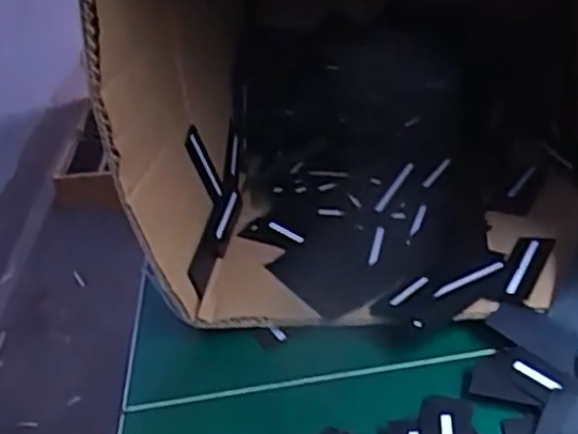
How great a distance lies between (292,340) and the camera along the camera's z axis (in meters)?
0.513

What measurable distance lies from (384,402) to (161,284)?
0.575 ft

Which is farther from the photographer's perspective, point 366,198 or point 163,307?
point 366,198

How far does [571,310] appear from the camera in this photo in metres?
0.473

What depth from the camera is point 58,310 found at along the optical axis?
6.343ft

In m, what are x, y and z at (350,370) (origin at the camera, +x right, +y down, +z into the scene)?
(0.043, 0.105, 0.481)

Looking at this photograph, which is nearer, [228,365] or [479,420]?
[479,420]

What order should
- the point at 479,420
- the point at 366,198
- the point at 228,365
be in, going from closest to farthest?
the point at 479,420 → the point at 228,365 → the point at 366,198

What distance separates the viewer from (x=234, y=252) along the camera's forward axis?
0.592m

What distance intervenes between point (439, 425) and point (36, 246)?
191.0 cm

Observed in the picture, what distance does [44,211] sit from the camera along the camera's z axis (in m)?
2.268

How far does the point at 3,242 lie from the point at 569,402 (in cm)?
204.9

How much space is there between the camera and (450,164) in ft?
2.105

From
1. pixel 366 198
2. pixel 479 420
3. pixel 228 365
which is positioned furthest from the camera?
pixel 366 198

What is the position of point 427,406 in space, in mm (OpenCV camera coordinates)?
(86, 118, 425)

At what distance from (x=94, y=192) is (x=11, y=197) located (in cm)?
28.2

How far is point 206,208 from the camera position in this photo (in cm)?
59.4

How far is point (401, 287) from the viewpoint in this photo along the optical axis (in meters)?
0.512

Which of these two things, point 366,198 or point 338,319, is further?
point 366,198

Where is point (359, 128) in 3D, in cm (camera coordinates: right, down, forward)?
(6.7, -8.0, 66.3)

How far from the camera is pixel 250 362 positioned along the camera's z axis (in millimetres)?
498

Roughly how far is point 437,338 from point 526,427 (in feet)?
0.313

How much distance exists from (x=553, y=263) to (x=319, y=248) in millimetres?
184
